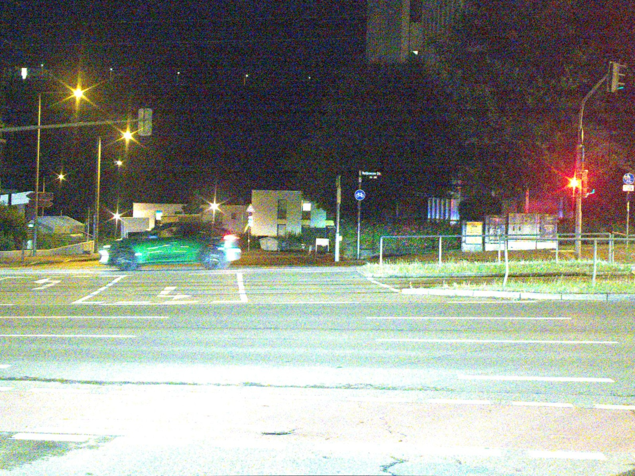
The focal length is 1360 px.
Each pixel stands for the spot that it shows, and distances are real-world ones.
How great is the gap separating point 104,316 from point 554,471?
12841mm

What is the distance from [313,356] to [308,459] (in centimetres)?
647

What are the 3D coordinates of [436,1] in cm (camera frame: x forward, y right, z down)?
(7595, 667, -1315)

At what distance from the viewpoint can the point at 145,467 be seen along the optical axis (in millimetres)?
8516

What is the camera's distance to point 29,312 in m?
21.9

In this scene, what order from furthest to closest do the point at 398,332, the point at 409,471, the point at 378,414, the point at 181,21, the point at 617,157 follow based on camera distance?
the point at 617,157, the point at 181,21, the point at 398,332, the point at 378,414, the point at 409,471

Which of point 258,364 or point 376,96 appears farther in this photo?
point 376,96

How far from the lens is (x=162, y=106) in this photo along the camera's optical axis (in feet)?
173

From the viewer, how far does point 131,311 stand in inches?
846

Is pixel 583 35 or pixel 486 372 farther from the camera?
pixel 583 35

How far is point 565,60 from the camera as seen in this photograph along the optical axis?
52.4 metres

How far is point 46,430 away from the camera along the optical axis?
9.79 meters

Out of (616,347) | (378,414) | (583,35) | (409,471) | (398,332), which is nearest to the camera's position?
(409,471)

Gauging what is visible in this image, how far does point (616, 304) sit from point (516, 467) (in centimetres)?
1420

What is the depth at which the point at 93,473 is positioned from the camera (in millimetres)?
8227

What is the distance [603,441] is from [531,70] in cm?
4436

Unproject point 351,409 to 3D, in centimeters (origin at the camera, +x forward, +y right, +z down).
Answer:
(1127, 28, 141)

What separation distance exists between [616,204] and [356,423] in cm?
4913

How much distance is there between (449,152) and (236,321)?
1389 inches

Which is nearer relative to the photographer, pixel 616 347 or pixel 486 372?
pixel 486 372

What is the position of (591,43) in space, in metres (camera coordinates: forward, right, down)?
(56.18, 11.31, -8.00)

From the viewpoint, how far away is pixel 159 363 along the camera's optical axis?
14.4 meters

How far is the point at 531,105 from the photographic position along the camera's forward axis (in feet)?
171
